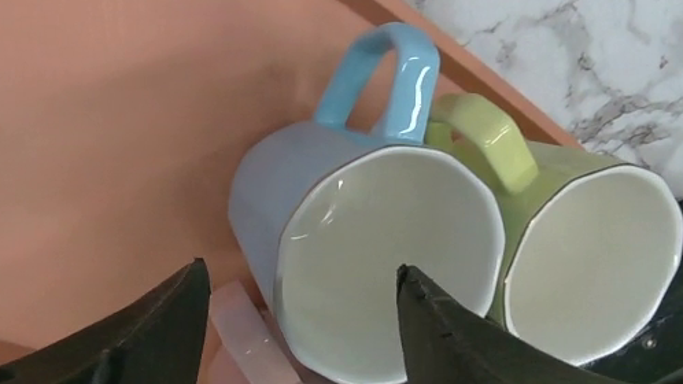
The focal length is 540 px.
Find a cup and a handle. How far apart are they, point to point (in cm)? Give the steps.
Cup: pixel (336, 206), depth ≈ 16.1 cm
Handle: pixel (402, 124), depth ≈ 16.9 cm
Difference in the image plane ≈ 3.3 cm
Depth difference = 16.9 - 16.1 = 0.8 cm
Total distance = √(difference in the image plane² + depth difference²) = √(3.3² + 0.8²) = 3.4 cm
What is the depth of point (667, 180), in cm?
39.3
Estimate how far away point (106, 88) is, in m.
0.229
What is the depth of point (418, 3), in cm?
28.6
